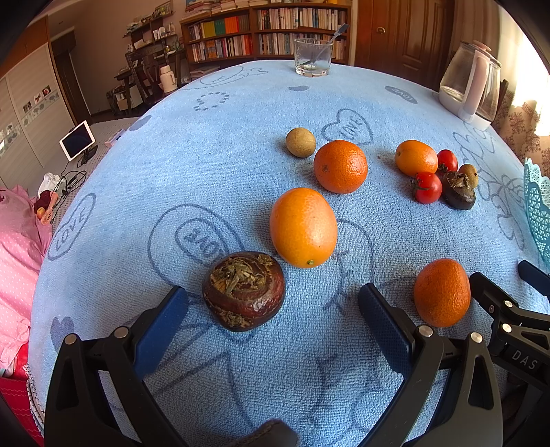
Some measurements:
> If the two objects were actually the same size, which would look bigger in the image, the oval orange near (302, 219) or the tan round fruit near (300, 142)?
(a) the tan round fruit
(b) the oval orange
b
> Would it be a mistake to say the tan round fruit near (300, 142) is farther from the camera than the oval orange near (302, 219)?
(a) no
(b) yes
a
